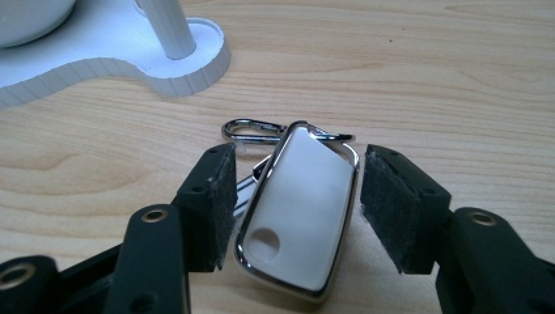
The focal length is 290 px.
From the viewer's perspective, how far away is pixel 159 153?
6.19 inches

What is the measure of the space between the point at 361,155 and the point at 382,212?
58mm

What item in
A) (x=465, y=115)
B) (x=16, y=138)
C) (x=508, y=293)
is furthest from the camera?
(x=16, y=138)

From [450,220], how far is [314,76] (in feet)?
0.410

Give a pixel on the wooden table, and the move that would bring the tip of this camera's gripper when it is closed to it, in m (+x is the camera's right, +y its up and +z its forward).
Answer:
(424, 79), offset (0.077, 0.052, 0.053)

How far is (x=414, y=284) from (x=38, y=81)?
0.799ft

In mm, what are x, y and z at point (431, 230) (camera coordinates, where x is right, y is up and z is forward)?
(40, -19, 73)

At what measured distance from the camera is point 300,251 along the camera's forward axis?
0.109 m

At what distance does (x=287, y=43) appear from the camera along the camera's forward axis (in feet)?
0.632

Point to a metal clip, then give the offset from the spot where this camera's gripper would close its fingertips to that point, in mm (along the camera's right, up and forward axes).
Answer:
(253, 130), offset (-22, 21, 46)

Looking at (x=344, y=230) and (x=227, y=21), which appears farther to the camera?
(x=227, y=21)

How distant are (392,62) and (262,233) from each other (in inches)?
5.23

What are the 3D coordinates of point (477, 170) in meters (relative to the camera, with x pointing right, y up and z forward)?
(0.095, -0.007, 0.134)

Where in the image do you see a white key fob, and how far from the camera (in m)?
(297, 209), 0.114 m

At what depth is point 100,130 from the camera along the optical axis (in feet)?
0.559

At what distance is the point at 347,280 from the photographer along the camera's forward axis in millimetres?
115

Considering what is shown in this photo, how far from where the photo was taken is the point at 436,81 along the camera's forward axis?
0.535ft

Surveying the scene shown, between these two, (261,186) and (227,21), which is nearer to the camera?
(261,186)

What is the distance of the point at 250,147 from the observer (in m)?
0.153

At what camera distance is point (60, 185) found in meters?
0.153
